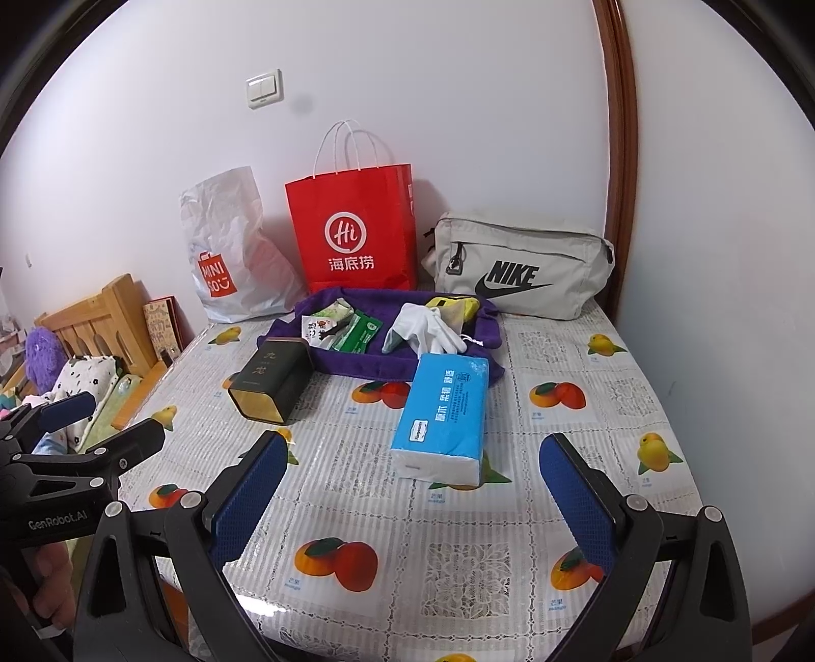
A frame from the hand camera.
Quick check: width of the blue tissue pack?
About 8.5 centimeters across.

depth from camera for the white Miniso bag at 242,276
The camera is 54.0 centimeters from the white Miniso bag at 242,276.

Of the red paper bag at 355,224 and the blue tissue pack, which sits deeper in the scene?
The red paper bag is more distant.

